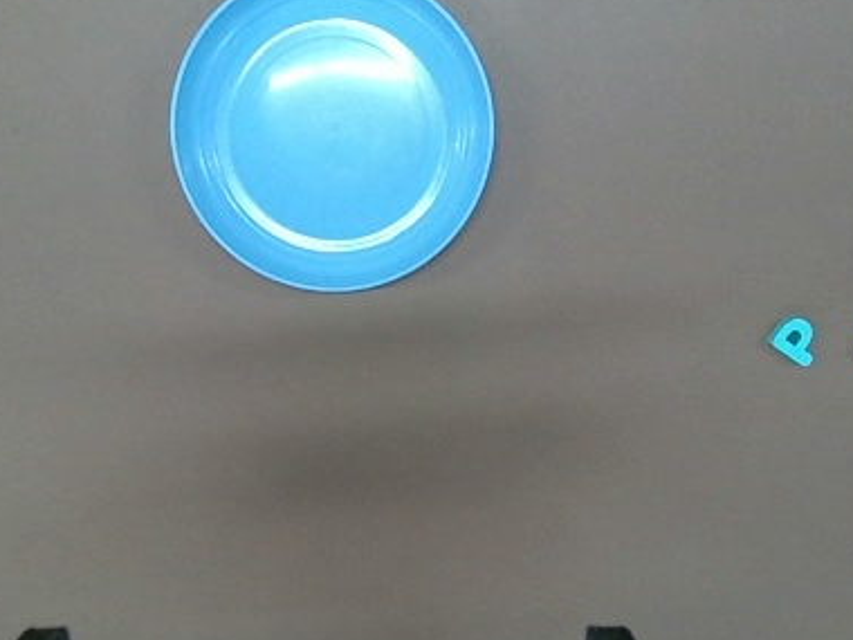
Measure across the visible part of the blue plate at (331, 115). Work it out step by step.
Physical span ≈ 19.6 cm
Edge pixels: (171, 126), (492, 126)
Span in pixels = 492 − 171 = 321 px
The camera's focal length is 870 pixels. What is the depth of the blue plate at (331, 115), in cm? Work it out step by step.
Distance from the camera = focal length × physical span / span in pixels = 870 × 19.6 / 321 = 53.1 cm
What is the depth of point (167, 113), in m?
0.549
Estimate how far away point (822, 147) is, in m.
0.550
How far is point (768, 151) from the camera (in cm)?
55.1
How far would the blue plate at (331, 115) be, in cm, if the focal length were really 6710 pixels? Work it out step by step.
Distance from the camera = focal length × physical span / span in pixels = 6710 × 19.6 / 321 = 409.7 cm
